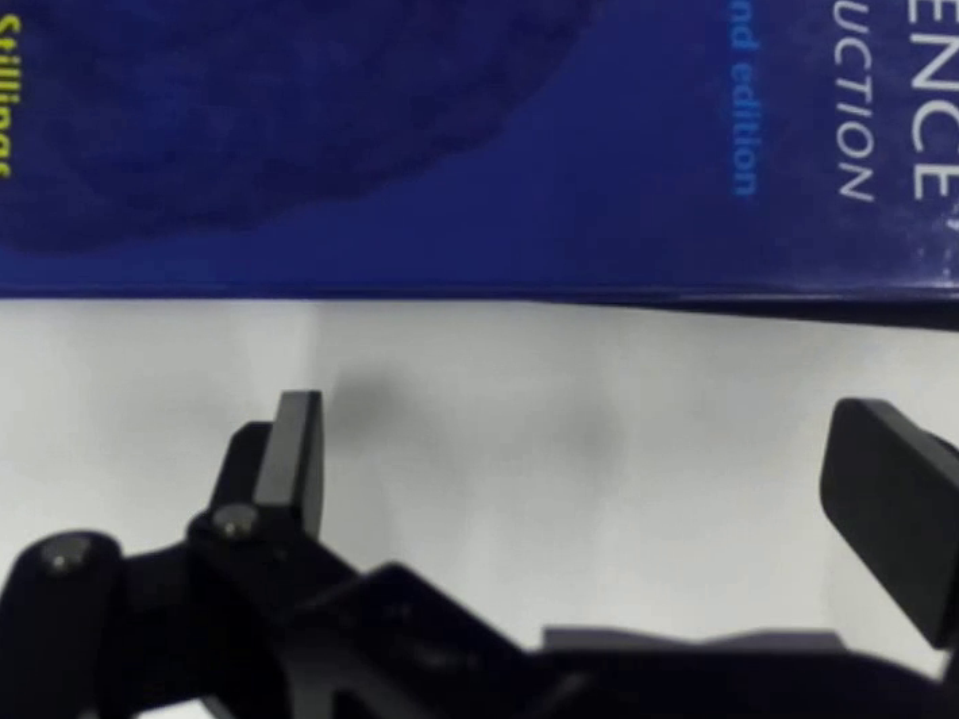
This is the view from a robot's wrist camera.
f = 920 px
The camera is 7 in above the work surface.
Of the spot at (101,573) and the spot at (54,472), the spot at (101,573) is higher.
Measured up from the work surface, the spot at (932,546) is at 2 in.
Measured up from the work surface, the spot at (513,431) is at 0 in.
